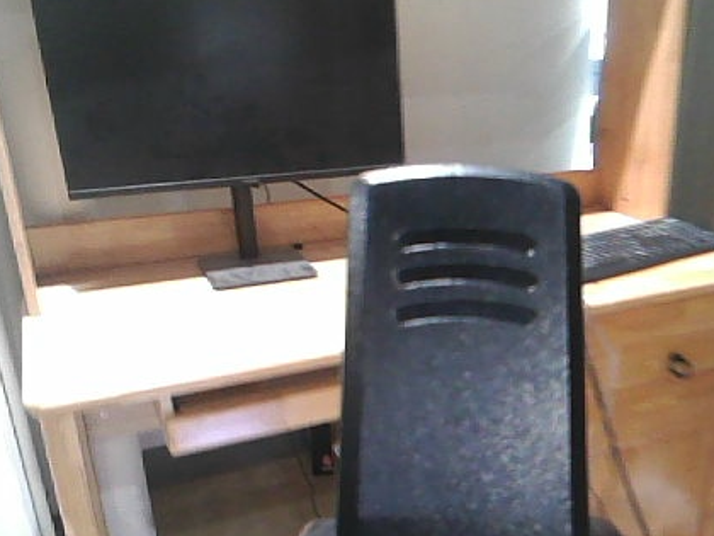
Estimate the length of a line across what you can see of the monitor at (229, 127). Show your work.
True size ≈ 51.6 cm
Opposite edges: (55, 127), (402, 127)
Apparent size = 402 - 55 = 347 px
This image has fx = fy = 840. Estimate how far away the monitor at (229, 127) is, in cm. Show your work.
Distance = focal length * true size / apparent size = 840 * 51.6 / 347 = 124.9 cm
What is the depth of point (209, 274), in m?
1.37
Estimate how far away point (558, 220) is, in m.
0.12
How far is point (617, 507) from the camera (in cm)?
148.0
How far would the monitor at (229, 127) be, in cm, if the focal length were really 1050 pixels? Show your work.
Distance = focal length * true size / apparent size = 1050 * 51.6 / 347 = 156.1 cm
